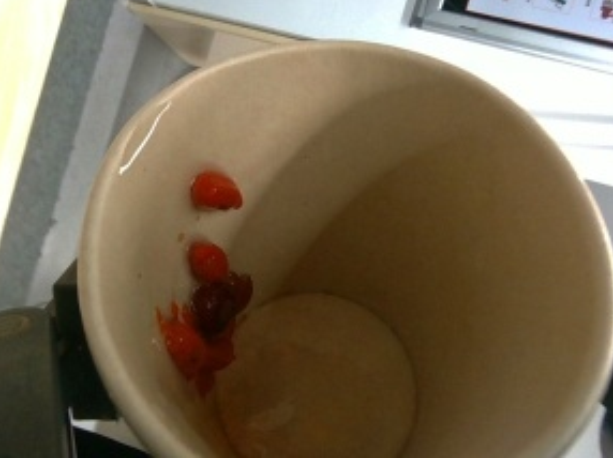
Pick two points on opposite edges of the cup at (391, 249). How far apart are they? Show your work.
Real span ≈ 7.7 cm
Opposite edges: (80, 249), (611, 249)
Apparent span = 611 − 80 = 531 px
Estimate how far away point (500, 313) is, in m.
0.089
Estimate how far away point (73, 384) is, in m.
0.070
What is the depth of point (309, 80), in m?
0.094
